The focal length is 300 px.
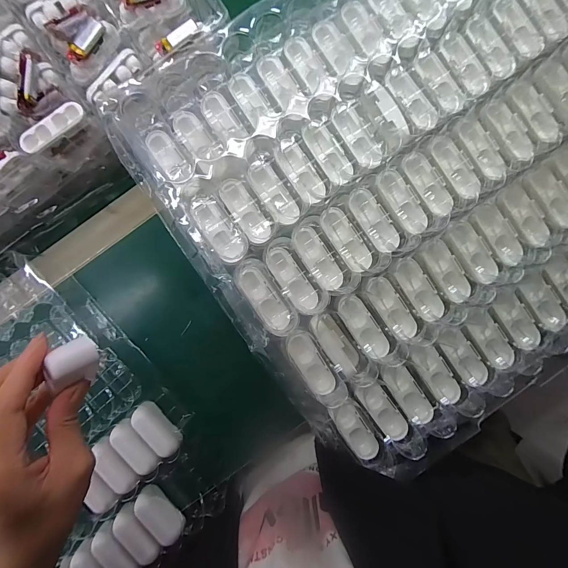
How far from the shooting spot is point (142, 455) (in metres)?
0.326

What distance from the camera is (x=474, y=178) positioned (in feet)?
0.920

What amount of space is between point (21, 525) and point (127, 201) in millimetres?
297

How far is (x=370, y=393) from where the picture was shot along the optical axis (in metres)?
0.291

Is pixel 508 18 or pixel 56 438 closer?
pixel 56 438

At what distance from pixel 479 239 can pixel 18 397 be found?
0.375m

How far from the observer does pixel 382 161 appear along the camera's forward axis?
0.275m

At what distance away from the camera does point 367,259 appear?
27.8cm

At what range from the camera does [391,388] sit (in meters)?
0.286

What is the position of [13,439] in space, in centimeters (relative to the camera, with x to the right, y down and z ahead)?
(-15.8, 9.1, 17.5)

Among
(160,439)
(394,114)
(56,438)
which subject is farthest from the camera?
(160,439)

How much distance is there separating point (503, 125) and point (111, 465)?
53.1cm

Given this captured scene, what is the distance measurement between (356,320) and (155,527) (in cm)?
31.0

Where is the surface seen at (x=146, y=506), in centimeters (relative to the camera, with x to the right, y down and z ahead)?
(-15.0, 24.1, 32.6)

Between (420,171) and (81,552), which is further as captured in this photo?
(81,552)

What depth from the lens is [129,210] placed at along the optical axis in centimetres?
35.2

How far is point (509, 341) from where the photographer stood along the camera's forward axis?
28.5 centimetres

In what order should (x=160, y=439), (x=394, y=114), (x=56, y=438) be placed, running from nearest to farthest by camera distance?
(x=56, y=438) → (x=394, y=114) → (x=160, y=439)

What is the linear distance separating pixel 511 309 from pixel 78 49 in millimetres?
470

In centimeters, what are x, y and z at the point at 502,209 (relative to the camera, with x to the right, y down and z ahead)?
(20.7, -7.0, 28.5)

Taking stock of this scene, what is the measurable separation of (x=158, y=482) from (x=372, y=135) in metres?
0.434

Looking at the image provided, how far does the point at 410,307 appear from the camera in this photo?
280 mm
